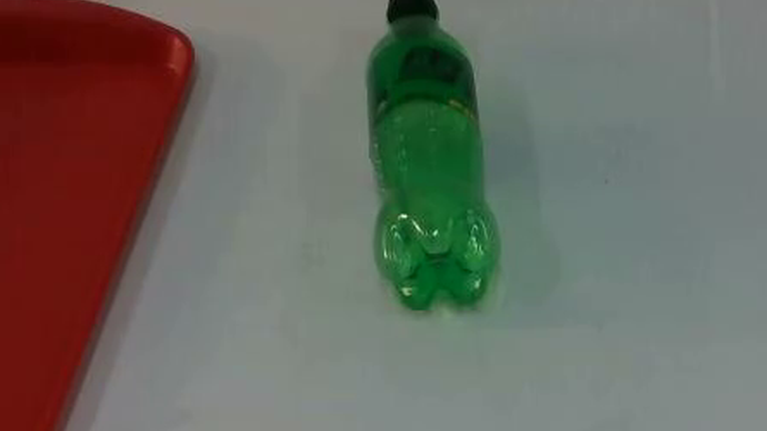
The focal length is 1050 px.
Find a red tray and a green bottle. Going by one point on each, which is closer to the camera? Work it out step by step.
Red tray: pixel (64, 88), depth ≈ 65.2 cm
Green bottle: pixel (435, 224), depth ≈ 49.9 cm
Comparison: 49.9 < 65.2
Closer to the camera: green bottle
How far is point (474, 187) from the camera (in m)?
0.52
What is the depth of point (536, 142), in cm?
60.9
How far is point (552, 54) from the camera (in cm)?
66.5
